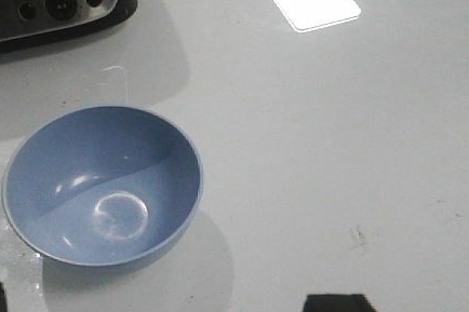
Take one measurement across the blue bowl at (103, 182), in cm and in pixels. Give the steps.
True size ≈ 13.3 cm
Edges: (3, 186), (201, 186)
Size in pixels = 201 − 3 = 198 px
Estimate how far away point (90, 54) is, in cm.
51.0
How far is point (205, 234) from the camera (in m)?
0.393
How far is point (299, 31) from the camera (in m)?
0.516
